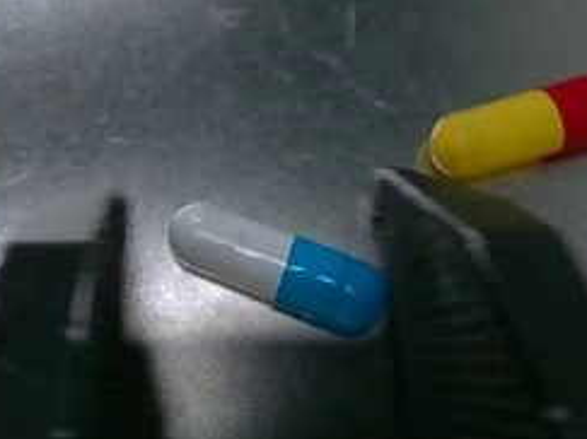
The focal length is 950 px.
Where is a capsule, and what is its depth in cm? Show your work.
Location: (320, 285)
Endpoints: (169, 225), (382, 310)
Size in pixels = √((382 - 169)² + (310 - 225)²) = 229 px
Real size ≈ 2.4 cm
Distance from the camera = focal length · real size / size in pixels = 950 · 2.4 / 229 = 10.0 cm
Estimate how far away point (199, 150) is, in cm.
10.6
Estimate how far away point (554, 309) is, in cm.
6.8
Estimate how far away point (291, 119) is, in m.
0.108
